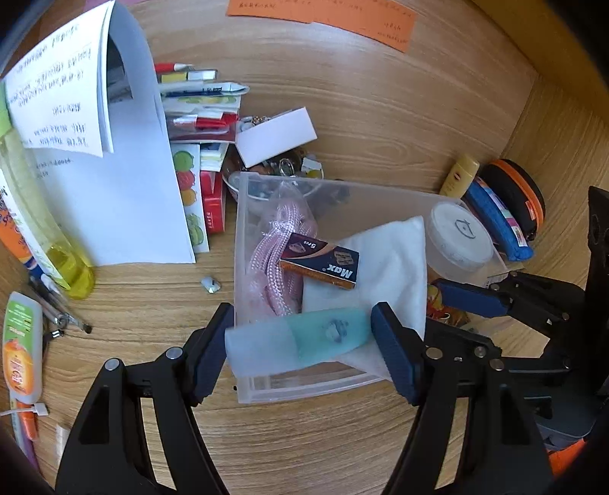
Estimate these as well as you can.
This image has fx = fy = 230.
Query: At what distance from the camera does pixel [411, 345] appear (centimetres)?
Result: 7.8
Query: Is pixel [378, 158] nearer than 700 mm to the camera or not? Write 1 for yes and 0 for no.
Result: 1
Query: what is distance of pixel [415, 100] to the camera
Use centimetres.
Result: 24.9
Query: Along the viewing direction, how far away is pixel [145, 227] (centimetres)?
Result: 16.4
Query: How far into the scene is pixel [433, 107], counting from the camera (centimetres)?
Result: 26.0
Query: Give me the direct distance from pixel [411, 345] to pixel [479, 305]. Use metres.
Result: 0.086
